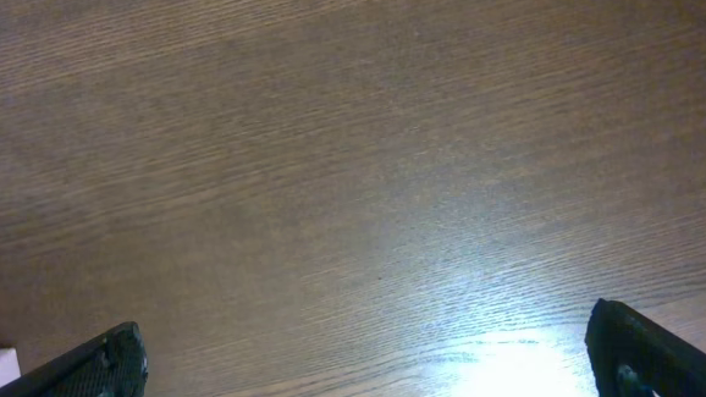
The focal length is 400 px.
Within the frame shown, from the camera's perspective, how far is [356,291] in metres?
0.29

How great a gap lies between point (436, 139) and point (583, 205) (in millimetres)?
124

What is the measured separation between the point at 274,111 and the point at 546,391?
30.3 cm

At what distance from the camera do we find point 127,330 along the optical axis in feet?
0.28

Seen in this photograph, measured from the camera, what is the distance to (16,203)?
252 millimetres

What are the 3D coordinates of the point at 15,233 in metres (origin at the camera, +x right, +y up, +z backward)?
(-0.228, -0.024, -0.255)

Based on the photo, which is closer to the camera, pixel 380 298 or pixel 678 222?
pixel 380 298

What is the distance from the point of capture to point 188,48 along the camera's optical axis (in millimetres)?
252

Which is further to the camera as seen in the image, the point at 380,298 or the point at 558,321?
the point at 558,321

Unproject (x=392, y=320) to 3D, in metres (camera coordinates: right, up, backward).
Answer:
(0.029, -0.091, -0.296)

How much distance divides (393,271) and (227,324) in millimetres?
126

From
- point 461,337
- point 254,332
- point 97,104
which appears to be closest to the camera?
point 97,104

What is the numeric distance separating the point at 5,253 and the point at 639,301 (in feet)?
1.53

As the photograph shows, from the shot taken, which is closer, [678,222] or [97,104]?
[97,104]

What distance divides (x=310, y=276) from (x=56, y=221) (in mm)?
176

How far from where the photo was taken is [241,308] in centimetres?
28.1

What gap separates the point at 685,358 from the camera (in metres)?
0.07

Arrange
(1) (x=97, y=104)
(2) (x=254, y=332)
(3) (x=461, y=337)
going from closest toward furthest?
(1) (x=97, y=104), (2) (x=254, y=332), (3) (x=461, y=337)

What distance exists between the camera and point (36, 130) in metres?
0.25

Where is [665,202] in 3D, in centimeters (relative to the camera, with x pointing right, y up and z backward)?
(23.7, -0.3, -30.9)

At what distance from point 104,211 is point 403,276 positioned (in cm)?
21.3

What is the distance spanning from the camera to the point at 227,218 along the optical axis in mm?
270

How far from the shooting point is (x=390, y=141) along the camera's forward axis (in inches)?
10.89
